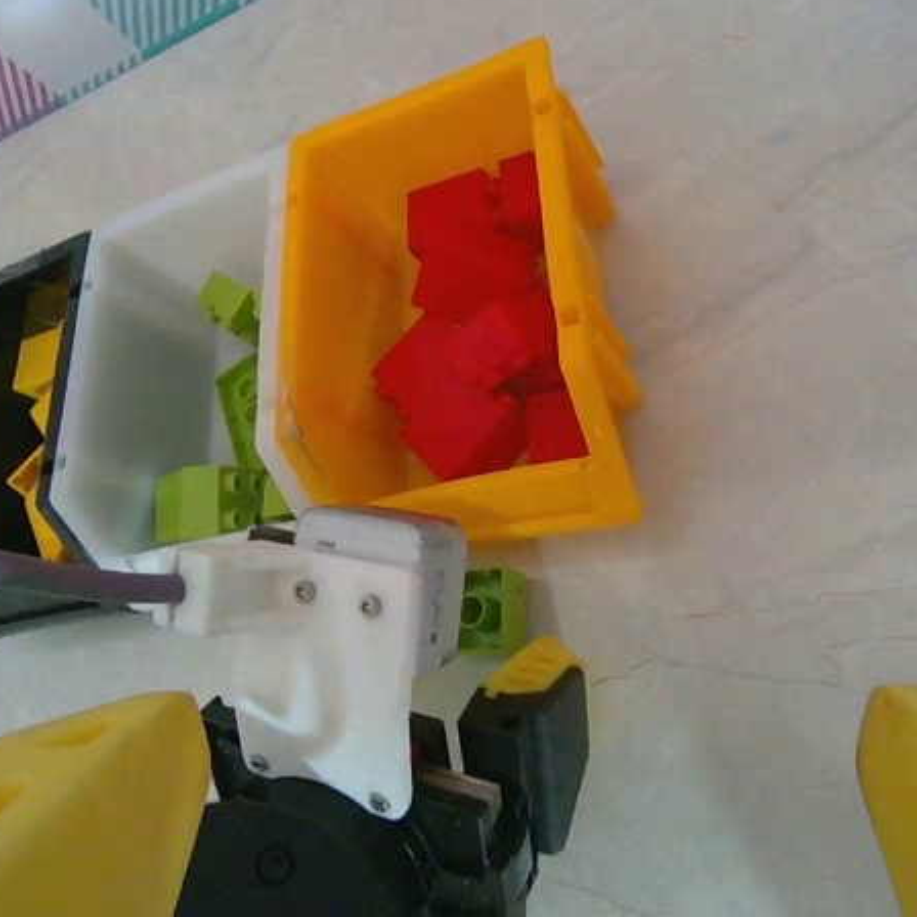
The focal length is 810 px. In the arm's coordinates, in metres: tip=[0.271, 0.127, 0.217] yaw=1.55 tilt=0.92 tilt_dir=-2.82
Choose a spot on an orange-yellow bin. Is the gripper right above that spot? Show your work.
Orange-yellow bin: pixel (355, 168)
Spot straight below the gripper: (777, 749)
Error right in the picture: about -0.140 m
Error up in the picture: about 0.235 m
Picture right, in the arm's axes = (cos(yaw), sin(yaw)) = (cos(1.55), sin(1.55)) = (0.021, 1.000)
Picture up, in the arm's axes = (-sin(yaw), cos(yaw)) = (-1.000, 0.021)
Move = error right * picture right + error up * picture up = -0.140 * (0.021, 1.000) + 0.235 * (-1.000, 0.021) = (-0.238, -0.135) m
New position = tip + move = (0.271, 0.127) + (-0.238, -0.135) = (0.033, -0.008) m
Distance to move = sqrt((-0.238)^2 + (-0.135)^2) = 0.274 m
Lined up (within 0.02 m)? 0.274 >= 0.02, so no
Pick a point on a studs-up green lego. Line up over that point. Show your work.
Studs-up green lego: pixel (496, 610)
Spot straight below the gripper: (777, 749)
Error right in the picture: about -0.094 m
Error up in the picture: about 0.049 m
Picture right, in the arm's axes = (cos(yaw), sin(yaw)) = (cos(1.55), sin(1.55)) = (0.021, 1.000)
Picture up, in the arm's axes = (-sin(yaw), cos(yaw)) = (-1.000, 0.021)
Move = error right * picture right + error up * picture up = -0.094 * (0.021, 1.000) + 0.049 * (-1.000, 0.021) = (-0.051, -0.093) m
New position = tip + move = (0.271, 0.127) + (-0.051, -0.093) = (0.220, 0.034) m
Distance to move = sqrt((-0.051)^2 + (-0.093)^2) = 0.106 m
Lined up to begin with (within 0.02 m)? 0.106 >= 0.02, so no
